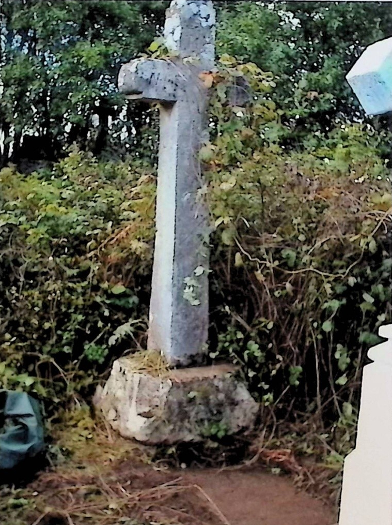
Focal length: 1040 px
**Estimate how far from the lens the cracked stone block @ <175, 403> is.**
4.71m

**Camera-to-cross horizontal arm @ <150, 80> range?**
4.59m

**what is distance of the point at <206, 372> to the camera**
4.76m

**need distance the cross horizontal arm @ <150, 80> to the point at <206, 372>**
1.34m

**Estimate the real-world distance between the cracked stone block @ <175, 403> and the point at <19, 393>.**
0.71m

